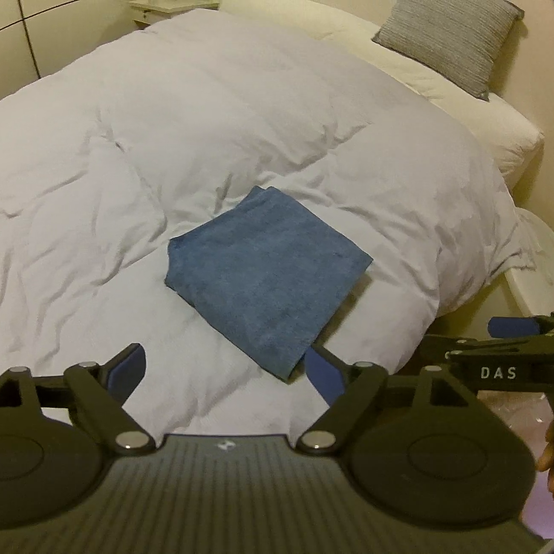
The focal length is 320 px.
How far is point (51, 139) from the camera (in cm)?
68.7
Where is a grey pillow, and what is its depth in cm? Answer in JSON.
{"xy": [448, 43], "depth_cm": 57.5}
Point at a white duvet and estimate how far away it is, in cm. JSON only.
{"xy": [103, 171], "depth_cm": 63.4}
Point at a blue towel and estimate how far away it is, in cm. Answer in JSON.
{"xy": [266, 272], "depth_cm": 47.9}
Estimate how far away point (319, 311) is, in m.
0.449
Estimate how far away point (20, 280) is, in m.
0.499
